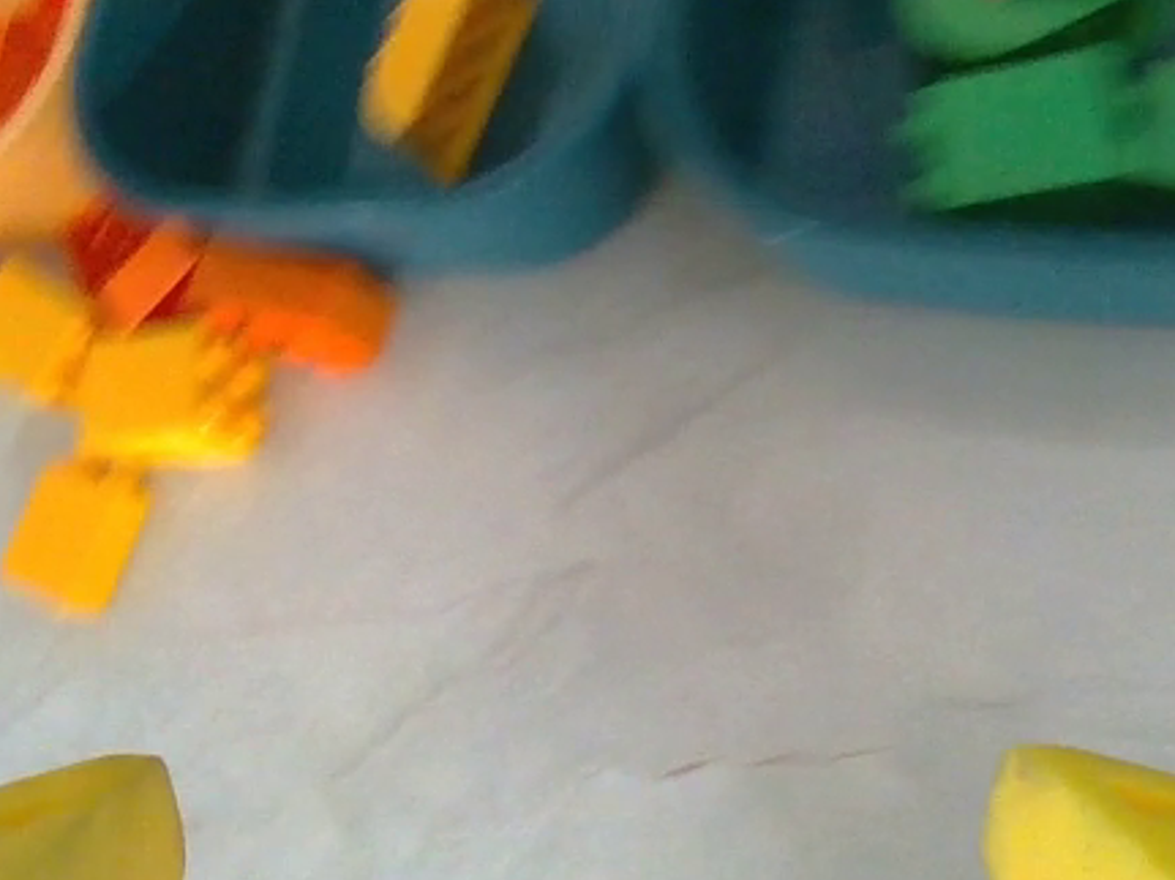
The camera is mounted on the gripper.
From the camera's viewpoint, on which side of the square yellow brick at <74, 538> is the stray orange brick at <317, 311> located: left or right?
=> Right
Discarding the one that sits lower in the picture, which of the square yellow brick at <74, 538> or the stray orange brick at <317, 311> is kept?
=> The stray orange brick
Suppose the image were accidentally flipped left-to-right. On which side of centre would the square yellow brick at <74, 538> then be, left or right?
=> Right
